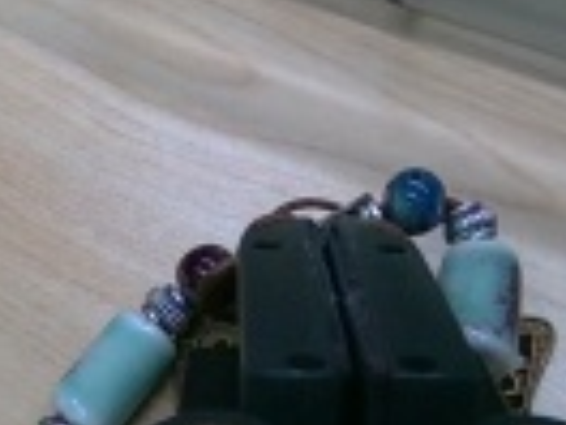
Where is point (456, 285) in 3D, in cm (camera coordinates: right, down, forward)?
(1.7, 0.7, 9.0)

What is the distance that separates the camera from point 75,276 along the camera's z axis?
0.13m

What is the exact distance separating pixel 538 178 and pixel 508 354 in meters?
0.05

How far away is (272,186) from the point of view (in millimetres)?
134

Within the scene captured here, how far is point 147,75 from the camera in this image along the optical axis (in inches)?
5.81

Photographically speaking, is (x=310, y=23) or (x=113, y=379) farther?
(x=310, y=23)

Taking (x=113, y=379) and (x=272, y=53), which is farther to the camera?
(x=272, y=53)

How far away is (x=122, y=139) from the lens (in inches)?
5.53

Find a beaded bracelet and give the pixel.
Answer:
(117, 375)

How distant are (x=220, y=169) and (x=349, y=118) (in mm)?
21

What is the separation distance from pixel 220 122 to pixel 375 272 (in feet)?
0.19

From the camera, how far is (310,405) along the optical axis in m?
0.07

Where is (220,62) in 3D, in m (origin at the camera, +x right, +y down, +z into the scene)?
(-0.010, -0.023, 0.148)

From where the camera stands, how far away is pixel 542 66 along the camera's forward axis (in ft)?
0.47

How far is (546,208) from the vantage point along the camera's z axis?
0.423 feet

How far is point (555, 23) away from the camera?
0.14m
